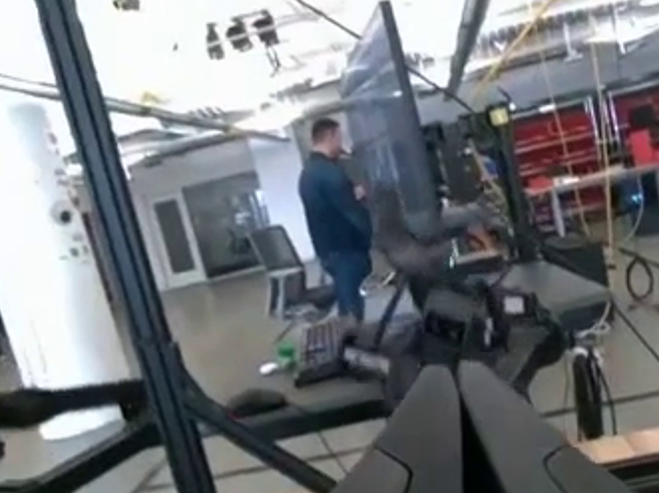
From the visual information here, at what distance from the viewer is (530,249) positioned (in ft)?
5.386

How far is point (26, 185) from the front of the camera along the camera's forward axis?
4.049 meters

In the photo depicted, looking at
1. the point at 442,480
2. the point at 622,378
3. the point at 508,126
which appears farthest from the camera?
the point at 622,378

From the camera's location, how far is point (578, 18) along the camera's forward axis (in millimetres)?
4660

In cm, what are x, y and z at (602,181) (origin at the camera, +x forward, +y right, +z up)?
(476.9, 207.2, 49.0)

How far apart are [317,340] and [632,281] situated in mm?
3833

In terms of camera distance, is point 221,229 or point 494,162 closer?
point 494,162

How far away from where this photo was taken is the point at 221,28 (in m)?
4.428

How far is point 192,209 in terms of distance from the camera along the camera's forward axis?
15.803ft

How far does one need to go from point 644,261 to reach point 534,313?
450.6cm

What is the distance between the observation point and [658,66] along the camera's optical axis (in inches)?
182.63

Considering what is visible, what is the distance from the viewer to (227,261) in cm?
486.9

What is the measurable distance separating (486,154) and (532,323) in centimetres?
81.4

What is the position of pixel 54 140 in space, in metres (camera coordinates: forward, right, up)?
(4.266, -1.725, 0.666)

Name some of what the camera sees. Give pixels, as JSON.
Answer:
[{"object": "person", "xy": [335, 211]}]

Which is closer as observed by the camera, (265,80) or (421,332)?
(421,332)

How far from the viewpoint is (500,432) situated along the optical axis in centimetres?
7.8

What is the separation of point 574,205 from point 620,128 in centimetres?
66.4
